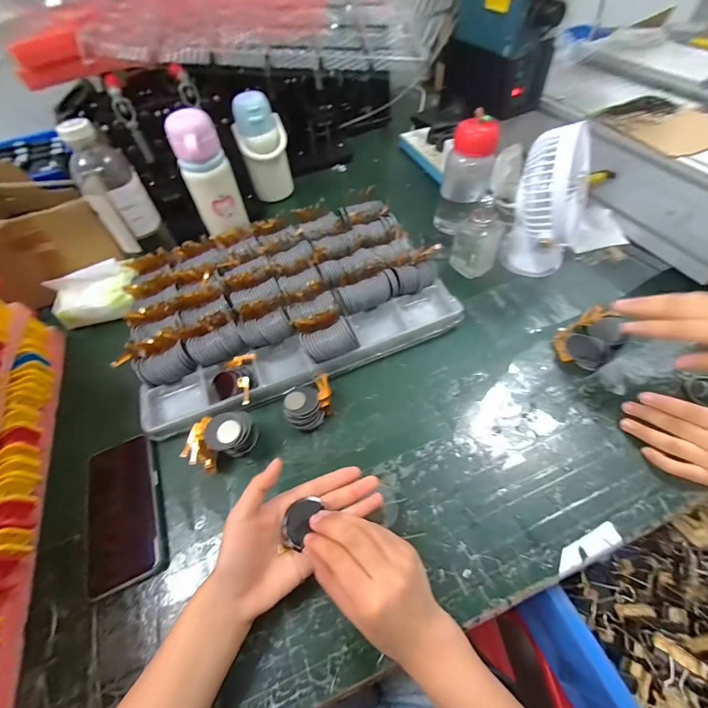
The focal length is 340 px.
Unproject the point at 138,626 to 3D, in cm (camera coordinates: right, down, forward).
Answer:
(-20.6, 26.1, 32.5)

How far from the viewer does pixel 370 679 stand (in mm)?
290

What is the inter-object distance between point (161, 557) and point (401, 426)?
29.4 cm

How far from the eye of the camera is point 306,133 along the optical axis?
2.554 feet

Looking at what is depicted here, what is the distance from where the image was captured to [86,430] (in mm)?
463

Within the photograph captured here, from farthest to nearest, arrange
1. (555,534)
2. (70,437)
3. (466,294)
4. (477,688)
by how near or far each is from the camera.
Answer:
1. (466,294)
2. (70,437)
3. (555,534)
4. (477,688)

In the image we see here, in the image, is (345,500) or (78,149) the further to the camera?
(78,149)

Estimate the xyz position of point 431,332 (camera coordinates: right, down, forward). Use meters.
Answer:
(0.109, -0.030, 0.476)

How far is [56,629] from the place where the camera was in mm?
330

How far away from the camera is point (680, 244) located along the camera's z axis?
48.3cm

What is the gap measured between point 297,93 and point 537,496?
85.5 centimetres

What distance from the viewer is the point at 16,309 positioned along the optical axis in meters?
0.498

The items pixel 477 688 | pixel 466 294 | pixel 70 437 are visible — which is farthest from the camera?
pixel 466 294

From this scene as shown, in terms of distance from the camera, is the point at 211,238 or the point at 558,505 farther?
the point at 211,238

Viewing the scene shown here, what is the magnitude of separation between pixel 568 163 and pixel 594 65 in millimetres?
434

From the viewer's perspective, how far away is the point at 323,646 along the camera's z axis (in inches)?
12.00

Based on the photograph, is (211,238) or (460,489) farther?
(211,238)

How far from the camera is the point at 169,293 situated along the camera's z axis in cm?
52.0

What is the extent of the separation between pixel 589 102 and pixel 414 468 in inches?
26.01

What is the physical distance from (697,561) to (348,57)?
82.5cm

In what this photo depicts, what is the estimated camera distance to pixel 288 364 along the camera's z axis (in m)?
0.472

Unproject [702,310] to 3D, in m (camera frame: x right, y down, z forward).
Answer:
(0.355, -0.045, 0.346)

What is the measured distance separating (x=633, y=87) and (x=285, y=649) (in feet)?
3.052
